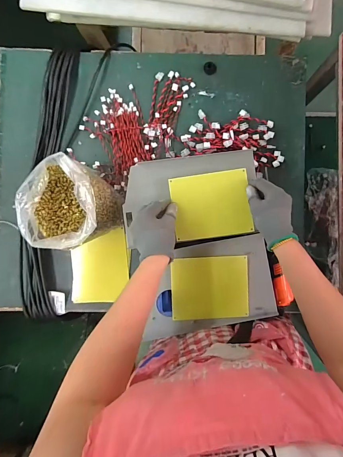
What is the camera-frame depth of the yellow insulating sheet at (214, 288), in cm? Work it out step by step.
Edges: (171, 288), (248, 288)
Actual size parallel to the image plane ≈ 15.8 cm
Size in the image = 248 − 171 = 77 px
Focal length ≈ 280 px
Distance from the camera = focal length × actual size ÷ size in the image = 280 × 15.8 ÷ 77 = 57.5 cm
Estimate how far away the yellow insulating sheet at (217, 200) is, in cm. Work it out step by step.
Edges: (170, 195), (247, 184)
Actual size parallel to the image plane ≈ 15.4 cm
Size in the image = √((247 − 170)² + (195 − 184)²) = 78 px
Distance from the camera = focal length × actual size ÷ size in the image = 280 × 15.4 ÷ 78 = 55.3 cm
